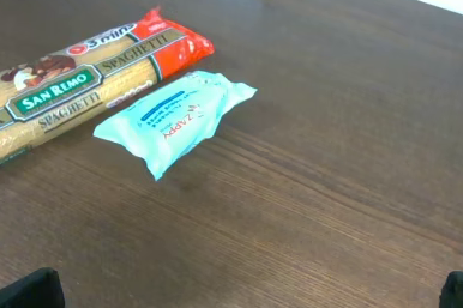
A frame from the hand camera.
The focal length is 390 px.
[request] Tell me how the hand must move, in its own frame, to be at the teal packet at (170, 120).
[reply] It's 6.8cm left, 4.3cm down and 23.3cm forward.
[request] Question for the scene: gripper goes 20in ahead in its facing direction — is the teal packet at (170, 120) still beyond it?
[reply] No.
